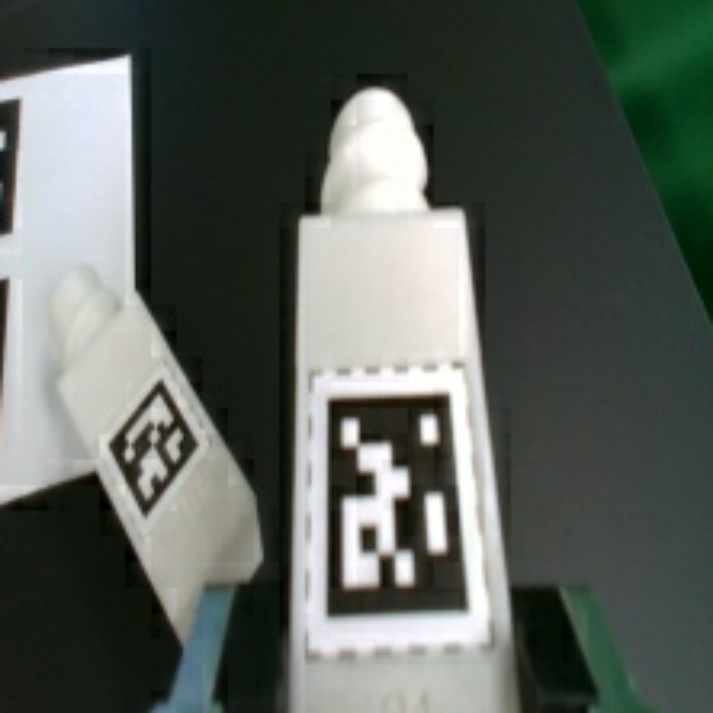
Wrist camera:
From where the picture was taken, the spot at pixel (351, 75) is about 25.3 cm away.
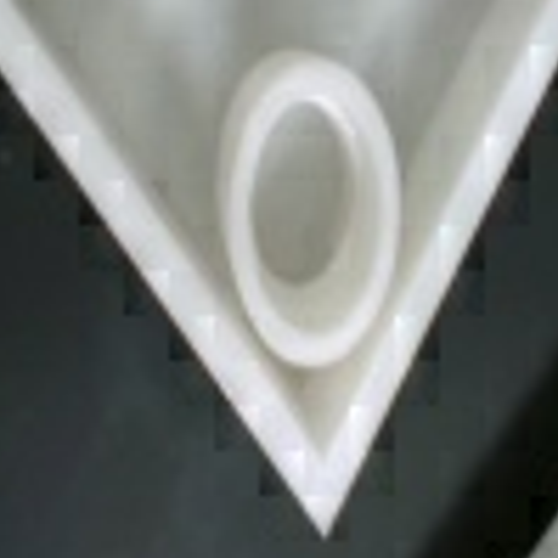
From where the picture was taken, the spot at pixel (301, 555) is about 20.5 cm away.
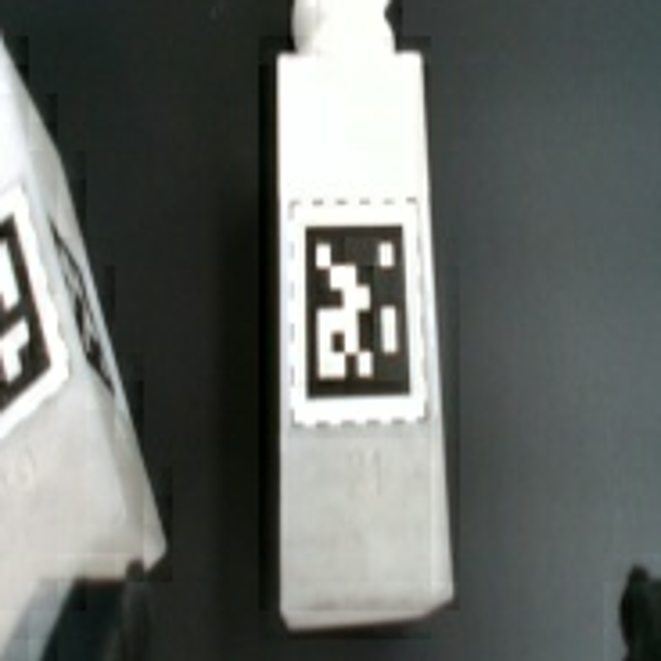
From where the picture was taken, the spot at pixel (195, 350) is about 13.9 cm away.
